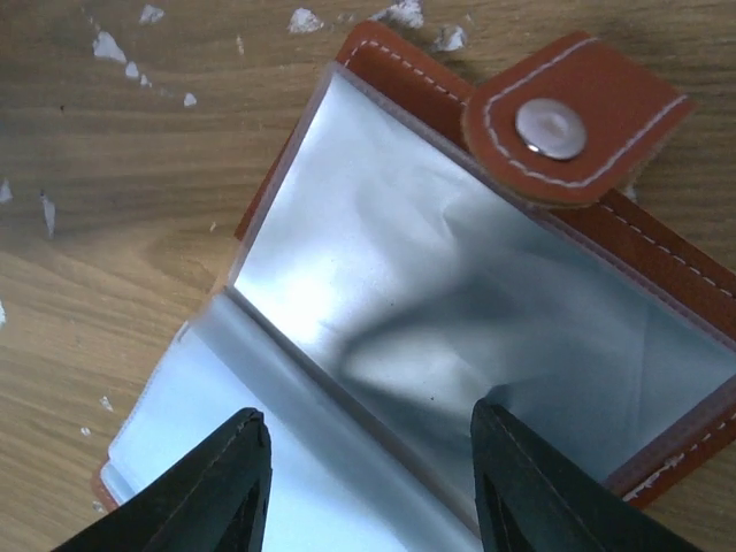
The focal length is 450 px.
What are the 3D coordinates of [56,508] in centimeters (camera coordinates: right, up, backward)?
(-12.2, -9.0, -17.3)

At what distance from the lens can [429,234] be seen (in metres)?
0.091

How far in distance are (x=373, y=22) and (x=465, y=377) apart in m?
0.075

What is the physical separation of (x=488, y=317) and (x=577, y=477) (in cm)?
3.4

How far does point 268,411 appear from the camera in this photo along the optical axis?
0.109 metres

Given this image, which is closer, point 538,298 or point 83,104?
point 538,298

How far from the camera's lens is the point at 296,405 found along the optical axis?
108 millimetres

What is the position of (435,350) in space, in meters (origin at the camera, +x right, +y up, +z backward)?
(0.014, -0.015, -0.096)

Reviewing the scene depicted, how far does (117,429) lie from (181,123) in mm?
104

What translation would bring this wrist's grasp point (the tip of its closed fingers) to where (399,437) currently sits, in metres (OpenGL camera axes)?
(0.006, -0.004, -0.007)

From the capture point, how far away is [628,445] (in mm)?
81

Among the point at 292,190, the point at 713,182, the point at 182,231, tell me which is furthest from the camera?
the point at 182,231

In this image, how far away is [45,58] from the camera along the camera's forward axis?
5.54 inches

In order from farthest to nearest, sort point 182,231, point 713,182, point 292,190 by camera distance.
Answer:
point 182,231 > point 292,190 > point 713,182

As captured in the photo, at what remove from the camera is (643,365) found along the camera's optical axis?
0.078 metres

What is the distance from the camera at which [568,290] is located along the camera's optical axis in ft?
0.268

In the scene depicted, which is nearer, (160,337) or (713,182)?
(713,182)

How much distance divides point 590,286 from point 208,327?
0.290 ft

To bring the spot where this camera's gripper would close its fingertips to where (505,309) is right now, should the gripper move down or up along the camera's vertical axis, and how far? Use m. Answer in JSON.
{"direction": "up", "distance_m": 0.027}

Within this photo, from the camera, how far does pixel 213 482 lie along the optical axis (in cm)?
6.7

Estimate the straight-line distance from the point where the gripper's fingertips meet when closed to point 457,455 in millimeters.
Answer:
19

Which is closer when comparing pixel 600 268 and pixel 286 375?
pixel 600 268

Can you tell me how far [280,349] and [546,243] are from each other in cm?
6.7

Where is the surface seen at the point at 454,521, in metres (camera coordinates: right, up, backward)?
(0.019, -0.054, -0.099)

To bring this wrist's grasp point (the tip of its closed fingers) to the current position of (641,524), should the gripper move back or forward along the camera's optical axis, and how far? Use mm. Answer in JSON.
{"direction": "back", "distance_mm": 43}

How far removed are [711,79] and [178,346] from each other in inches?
4.96

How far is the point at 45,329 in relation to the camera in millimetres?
160
